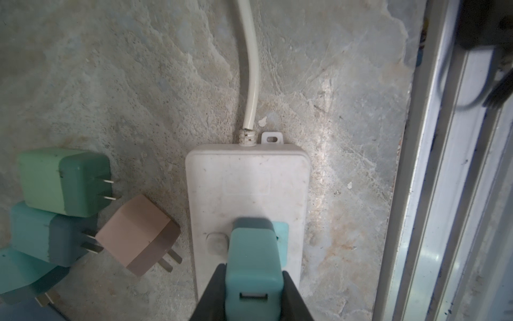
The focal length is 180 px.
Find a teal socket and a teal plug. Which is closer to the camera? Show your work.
Teal socket: at (283, 233), depth ~ 12.0 cm
Teal plug: at (253, 266), depth ~ 7.8 cm
Depths: 7.8 < 12.0
Closer to the camera: teal plug
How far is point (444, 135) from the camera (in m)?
0.127
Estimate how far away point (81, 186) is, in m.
0.124
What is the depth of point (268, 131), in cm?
13.3
